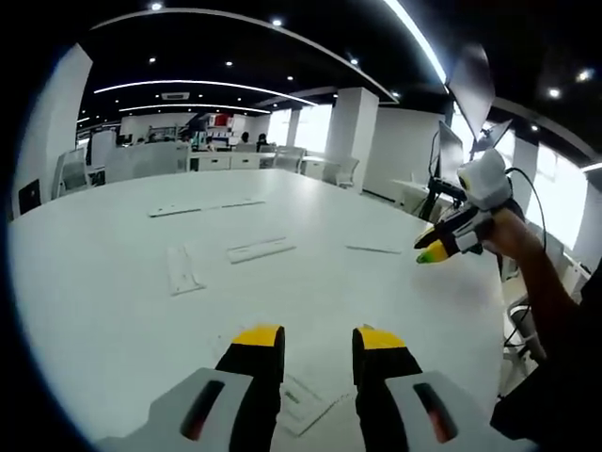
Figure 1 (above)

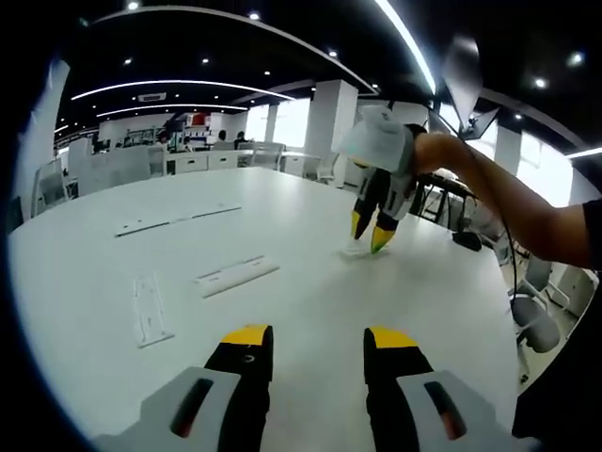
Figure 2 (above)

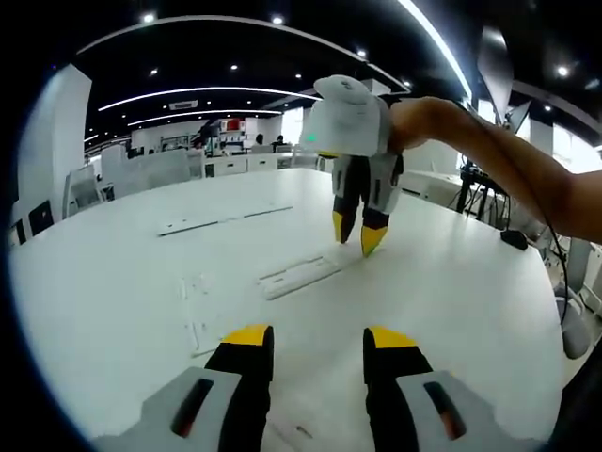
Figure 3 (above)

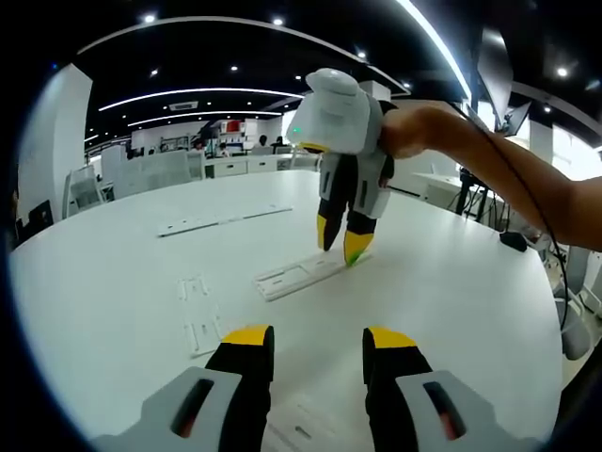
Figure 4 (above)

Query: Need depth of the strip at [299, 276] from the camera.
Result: about 0.22 meters
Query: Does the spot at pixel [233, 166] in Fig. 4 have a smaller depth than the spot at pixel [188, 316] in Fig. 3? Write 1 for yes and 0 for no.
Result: 0
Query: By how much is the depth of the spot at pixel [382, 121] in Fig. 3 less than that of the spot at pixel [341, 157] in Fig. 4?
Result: 0.06 meters
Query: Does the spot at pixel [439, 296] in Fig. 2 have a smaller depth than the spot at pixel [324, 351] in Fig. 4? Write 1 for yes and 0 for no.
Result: 0
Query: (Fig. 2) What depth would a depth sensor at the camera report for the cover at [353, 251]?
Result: about 0.32 meters
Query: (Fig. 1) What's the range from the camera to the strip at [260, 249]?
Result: about 0.29 meters
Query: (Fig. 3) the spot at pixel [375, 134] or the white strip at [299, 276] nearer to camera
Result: the spot at pixel [375, 134]
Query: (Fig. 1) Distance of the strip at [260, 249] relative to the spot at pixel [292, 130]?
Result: about 6.48 meters
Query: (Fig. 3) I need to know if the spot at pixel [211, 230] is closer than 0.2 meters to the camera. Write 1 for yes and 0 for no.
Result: 0
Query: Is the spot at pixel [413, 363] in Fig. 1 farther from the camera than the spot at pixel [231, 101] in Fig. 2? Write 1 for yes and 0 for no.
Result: 0
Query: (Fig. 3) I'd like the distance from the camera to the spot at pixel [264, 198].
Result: about 0.51 meters
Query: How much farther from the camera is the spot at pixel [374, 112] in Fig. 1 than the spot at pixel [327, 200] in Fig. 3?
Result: 3.46 meters
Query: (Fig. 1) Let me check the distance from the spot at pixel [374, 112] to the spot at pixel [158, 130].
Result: about 6.49 meters
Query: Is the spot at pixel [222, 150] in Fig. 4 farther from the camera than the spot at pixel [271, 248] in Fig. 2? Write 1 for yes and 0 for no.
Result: 1
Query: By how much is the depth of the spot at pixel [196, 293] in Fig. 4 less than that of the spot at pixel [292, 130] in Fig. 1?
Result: 5.63 meters
